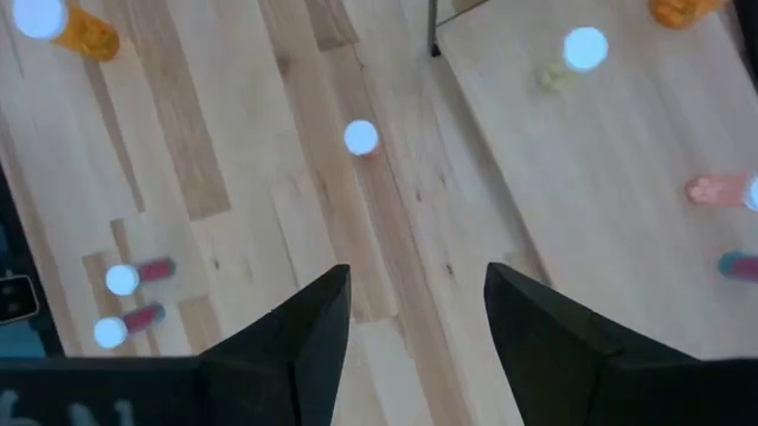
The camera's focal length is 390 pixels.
| forward distance from the fingertips along the approach axis to the orange bottle at pixel <53, 21> | 26.3 cm. |
| the orange bottle at pixel <53, 21> in-plane end effector correction | Left 28.9 cm; up 9.5 cm. |
| the round white cap at pixel <585, 42> horizontal side vs hand | Right. |
| gripper-frame vertical shift to the round white cap at pixel <585, 42> | Up 7.4 cm. |
| approach-axis distance from the fingertips to the round white cap at pixel <585, 42> | 17.2 cm. |
